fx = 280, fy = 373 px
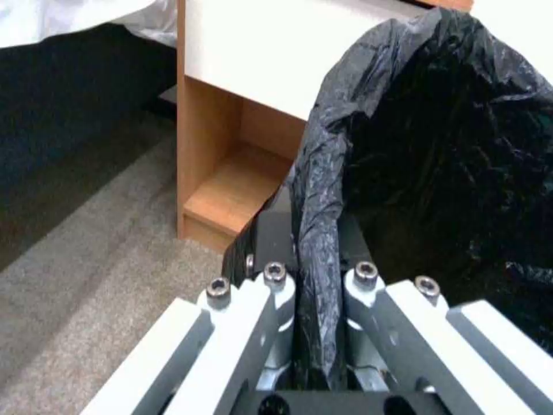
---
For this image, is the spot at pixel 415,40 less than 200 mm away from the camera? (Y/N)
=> Y.
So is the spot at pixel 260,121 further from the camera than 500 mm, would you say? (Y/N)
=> Y.
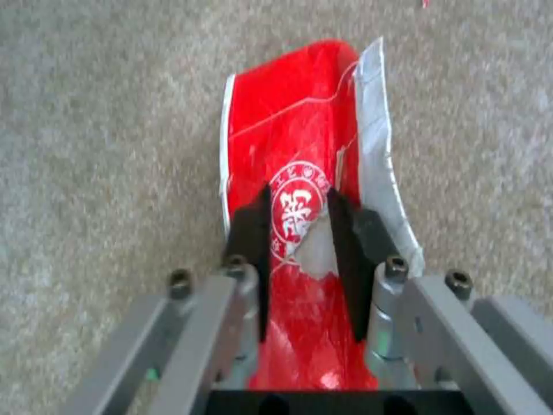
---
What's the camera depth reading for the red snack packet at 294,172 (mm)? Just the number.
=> 137
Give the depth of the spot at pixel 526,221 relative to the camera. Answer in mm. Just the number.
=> 168
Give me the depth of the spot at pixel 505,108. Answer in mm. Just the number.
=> 184
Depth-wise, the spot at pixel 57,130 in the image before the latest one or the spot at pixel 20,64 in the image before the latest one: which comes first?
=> spot at pixel 20,64 in the image before the latest one
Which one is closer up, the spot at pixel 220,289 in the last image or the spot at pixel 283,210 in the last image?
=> spot at pixel 220,289 in the last image
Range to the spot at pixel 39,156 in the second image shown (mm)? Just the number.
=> 190
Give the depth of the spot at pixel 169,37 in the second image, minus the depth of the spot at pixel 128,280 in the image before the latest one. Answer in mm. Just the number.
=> -333
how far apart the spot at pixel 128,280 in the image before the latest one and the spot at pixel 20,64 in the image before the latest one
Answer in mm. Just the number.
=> 311
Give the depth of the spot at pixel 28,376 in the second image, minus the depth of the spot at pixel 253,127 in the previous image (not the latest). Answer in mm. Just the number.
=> -650
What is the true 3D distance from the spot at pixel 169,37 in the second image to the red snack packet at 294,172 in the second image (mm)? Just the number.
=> 137
